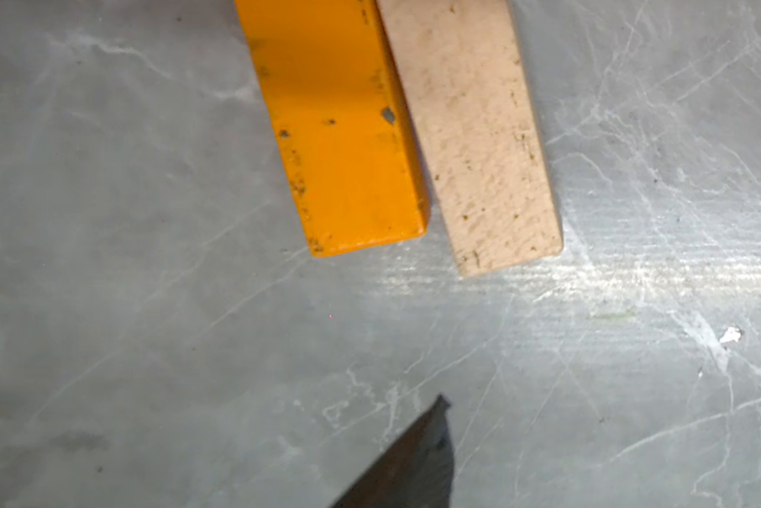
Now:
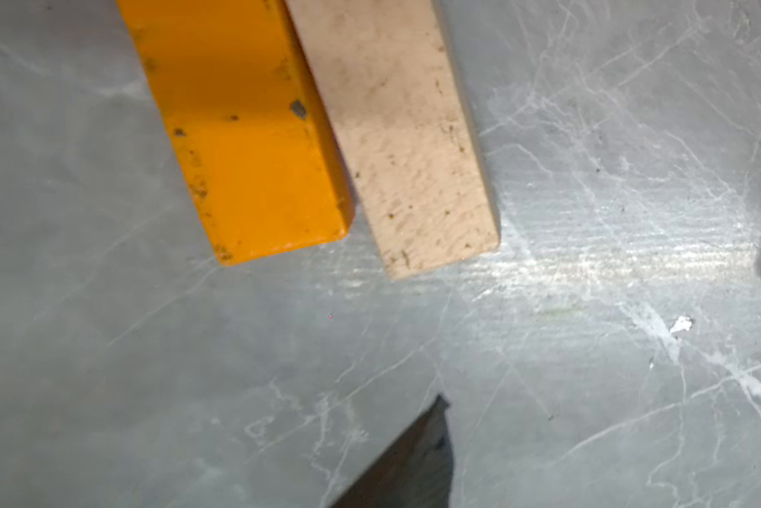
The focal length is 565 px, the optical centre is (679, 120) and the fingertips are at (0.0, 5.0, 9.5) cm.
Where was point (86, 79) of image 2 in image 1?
[205, 83]
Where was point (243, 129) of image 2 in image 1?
[338, 132]
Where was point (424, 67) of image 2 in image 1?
[501, 79]
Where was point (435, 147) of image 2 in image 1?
[508, 154]
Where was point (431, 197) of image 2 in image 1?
[502, 201]
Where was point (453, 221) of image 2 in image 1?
[521, 224]
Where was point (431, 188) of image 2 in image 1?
[502, 193]
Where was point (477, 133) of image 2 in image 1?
[544, 142]
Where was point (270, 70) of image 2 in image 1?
[365, 78]
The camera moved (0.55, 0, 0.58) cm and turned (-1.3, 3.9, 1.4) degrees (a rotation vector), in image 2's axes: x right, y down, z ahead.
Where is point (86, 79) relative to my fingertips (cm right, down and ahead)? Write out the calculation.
In image 1: (205, 83)
Lens distortion: small
Without the rotation = (205, 83) rotated by (1.3, -3.9, -1.4) degrees = (134, 80)
Parallax in x = 134 - 86 = 48 px
Pixels from centre = 134 - 679 = -545 px
Depth = (focal length · move right - pixels from centre · move ahead) / parallax = (565 · 0.55 - (-545) · 0.58) / 48 = (310.75 - (-316.1)) / 48 = 626.85 / 48 = 13.1 cm
Right of the camera = (x - centre x) · depth / focal length = (86 - 679) · 13.1 / 565 = -13.7 cm
Down from the camera = (y - centre y) · depth / focal length = (79 - 120) · 13.1 / 565 = -1.0 cm
From the fingertips = (right, down, depth) - fingertips = (-13.7, -1.0, 13.1) - (0.0, 5.0, 9.5) = (-13.7, -6.0, 3.6) cm
If I closed now, would that point be between the fingertips? no
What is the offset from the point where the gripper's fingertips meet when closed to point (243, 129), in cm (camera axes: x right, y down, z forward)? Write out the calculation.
In image 1: (338, 132)
Lens distortion: small
Without the rotation = (338, 132) rotated by (1.3, -3.9, -1.4) degrees = (284, 129)
Parallax in x = 284 - 243 = 41 px
Pixels from centre = 284 - 679 = -395 px
Depth = (focal length · move right - pixels from centre · move ahead) / parallax = (565 · 0.55 - (-395) · 0.58) / 41 = (310.75 - (-229.1)) / 41 = 539.85 / 41 = 13.2 cm
Right of the camera = (x - centre x) · depth / focal length = (243 - 679) · 13.2 / 565 = -10.2 cm
Down from the camera = (y - centre y) · depth / focal length = (129 - 120) · 13.2 / 565 = 0.2 cm
From the fingertips = (right, down, depth) - fingertips = (-10.2, 0.2, 13.2) - (0.0, 5.0, 9.5) = (-10.2, -4.8, 3.7) cm
If I closed now, would that point be between the fingertips? no
